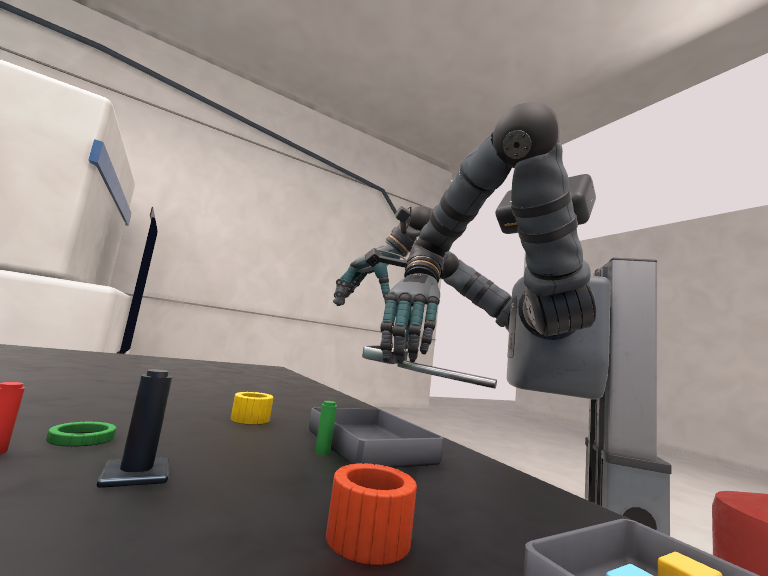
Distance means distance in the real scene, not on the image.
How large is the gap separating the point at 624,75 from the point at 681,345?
405.3cm

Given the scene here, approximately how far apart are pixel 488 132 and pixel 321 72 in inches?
106.48

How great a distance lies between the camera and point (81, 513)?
25.7 centimetres

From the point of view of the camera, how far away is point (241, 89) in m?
5.09

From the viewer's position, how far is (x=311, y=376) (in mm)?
5298

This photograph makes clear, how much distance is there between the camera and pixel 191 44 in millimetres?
4679

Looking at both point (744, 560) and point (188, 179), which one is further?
point (188, 179)

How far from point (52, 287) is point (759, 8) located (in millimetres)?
6267

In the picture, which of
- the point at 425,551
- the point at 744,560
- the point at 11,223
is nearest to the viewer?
the point at 425,551

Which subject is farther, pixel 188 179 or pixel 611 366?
pixel 188 179

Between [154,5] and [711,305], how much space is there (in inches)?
332.29

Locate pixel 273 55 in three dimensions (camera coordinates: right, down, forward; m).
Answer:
(-1.454, -3.058, 4.688)

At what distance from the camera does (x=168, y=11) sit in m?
4.22

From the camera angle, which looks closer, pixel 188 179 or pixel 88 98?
pixel 88 98

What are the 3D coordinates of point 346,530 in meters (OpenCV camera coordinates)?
(-0.026, 0.167, 0.246)

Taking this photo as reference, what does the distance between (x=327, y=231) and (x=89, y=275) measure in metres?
3.20

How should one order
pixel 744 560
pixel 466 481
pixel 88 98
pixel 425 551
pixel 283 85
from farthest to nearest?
pixel 283 85, pixel 88 98, pixel 744 560, pixel 466 481, pixel 425 551

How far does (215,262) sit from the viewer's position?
4.75 meters

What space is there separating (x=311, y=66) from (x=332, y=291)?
3136mm

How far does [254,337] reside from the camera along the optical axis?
194.09 inches

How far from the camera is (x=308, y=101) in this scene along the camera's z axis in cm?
552.0

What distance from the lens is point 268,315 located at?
5028 mm

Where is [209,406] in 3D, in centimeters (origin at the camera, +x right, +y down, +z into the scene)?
(-31.2, 21.2, 63.8)
